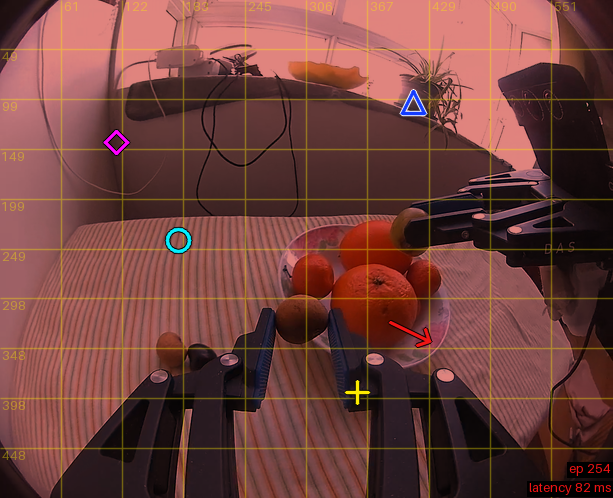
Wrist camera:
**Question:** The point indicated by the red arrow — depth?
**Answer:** ~17.6 centimetres

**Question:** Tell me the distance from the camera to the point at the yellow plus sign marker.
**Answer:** ~6.7 centimetres

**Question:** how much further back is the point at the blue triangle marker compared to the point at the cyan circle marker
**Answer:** ~24.1 centimetres

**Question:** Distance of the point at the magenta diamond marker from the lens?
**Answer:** ~33.0 centimetres

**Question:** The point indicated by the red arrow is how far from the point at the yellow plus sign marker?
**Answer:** ~14.7 centimetres

